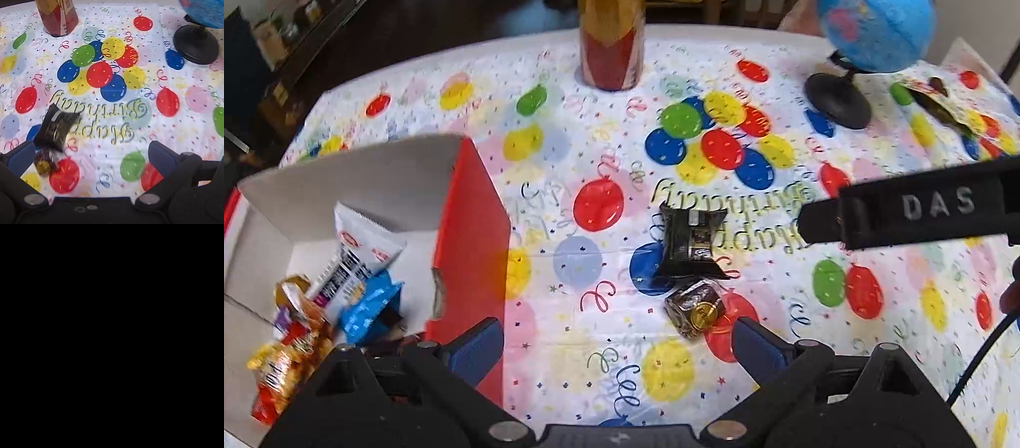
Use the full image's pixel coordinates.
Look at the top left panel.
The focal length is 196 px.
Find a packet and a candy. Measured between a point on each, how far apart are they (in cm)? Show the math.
Packet: pixel (58, 129), depth ≈ 26.8 cm
Candy: pixel (44, 164), depth ≈ 24.9 cm
Offset in the image plane ≈ 5.0 cm
Depth offset = 26.8 − 24.9 = 1.9 cm
Total distance = √(offset in the image plane² + depth offset²) = √(5.0² + 1.9²) = 5.3 cm
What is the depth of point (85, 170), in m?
0.26
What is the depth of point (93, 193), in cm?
24.3
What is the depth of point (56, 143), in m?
0.26
